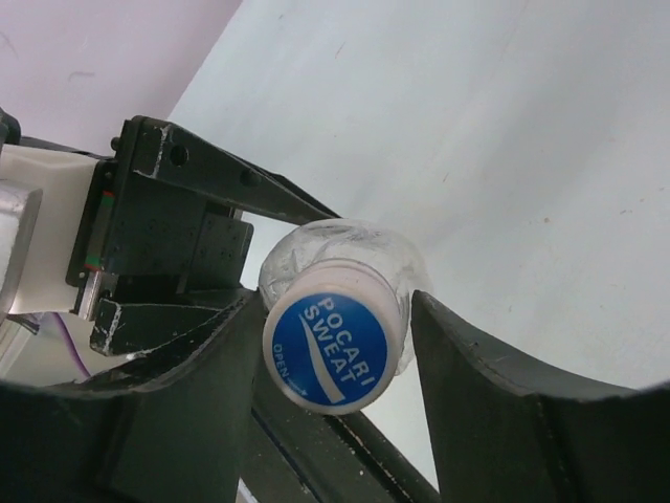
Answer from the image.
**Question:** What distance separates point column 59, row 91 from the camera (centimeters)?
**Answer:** approximately 60.2 centimeters

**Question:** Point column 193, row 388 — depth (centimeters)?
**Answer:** approximately 7.6 centimeters

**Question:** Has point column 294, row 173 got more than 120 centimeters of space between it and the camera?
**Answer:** no

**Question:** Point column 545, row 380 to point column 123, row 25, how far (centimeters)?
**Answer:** approximately 74.3 centimeters

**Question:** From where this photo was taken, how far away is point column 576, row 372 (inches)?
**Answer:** approximately 12.8 inches

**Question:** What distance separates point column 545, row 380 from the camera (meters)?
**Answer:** approximately 0.070 meters

